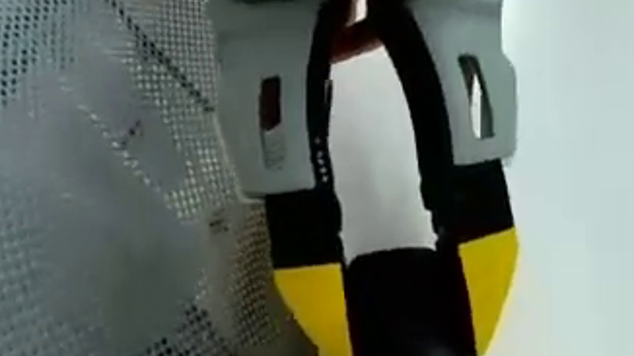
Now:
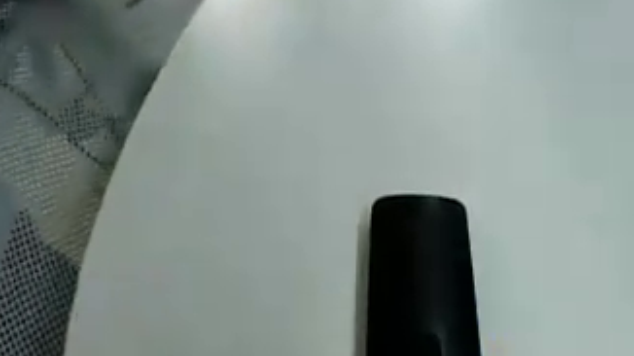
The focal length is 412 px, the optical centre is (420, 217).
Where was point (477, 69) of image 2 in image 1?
[633, 120]
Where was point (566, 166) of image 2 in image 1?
out of view
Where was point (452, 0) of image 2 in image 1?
[583, 52]
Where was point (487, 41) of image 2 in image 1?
[628, 95]
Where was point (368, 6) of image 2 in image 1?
[516, 49]
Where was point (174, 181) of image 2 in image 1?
[398, 203]
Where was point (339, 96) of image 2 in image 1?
[537, 134]
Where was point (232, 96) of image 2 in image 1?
hidden
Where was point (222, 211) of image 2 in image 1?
hidden
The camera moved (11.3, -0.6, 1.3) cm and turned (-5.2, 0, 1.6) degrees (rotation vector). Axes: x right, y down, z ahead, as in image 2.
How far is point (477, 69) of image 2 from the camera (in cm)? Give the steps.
Match in image 1: (633, 120)
Lens distortion: too large to triangulate
Depth: about 23.7 cm
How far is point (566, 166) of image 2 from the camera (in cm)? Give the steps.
Match in image 1: out of view, so can't triangulate
Depth: about 19.3 cm
